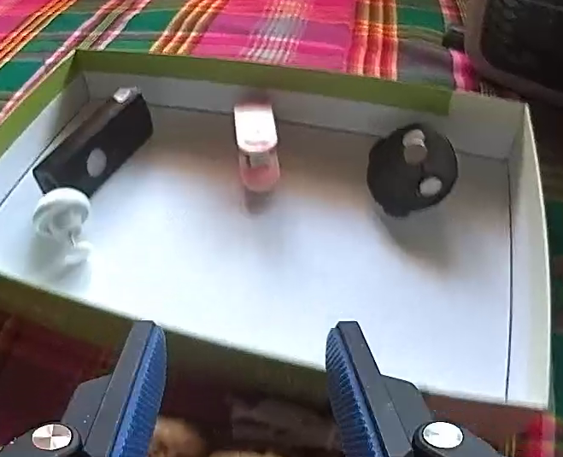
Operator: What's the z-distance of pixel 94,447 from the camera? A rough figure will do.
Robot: about 8 cm
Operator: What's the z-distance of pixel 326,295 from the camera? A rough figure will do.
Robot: about 20 cm
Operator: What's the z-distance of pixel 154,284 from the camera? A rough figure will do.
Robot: about 20 cm
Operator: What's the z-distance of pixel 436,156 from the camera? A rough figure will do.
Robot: about 21 cm
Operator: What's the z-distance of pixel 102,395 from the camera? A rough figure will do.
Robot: about 9 cm
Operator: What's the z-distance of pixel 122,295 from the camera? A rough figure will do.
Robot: about 20 cm
